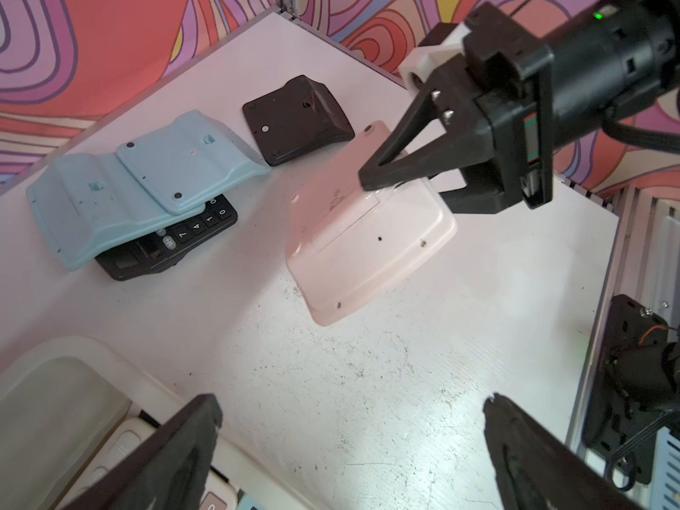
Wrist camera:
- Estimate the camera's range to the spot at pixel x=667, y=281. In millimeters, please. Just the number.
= 396
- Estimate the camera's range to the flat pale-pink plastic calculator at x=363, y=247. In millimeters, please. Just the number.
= 184
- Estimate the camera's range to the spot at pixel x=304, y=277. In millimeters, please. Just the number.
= 202
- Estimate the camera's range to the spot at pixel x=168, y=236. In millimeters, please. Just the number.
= 330
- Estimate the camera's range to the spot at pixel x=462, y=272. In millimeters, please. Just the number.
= 374
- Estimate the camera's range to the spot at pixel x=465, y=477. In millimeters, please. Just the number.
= 290
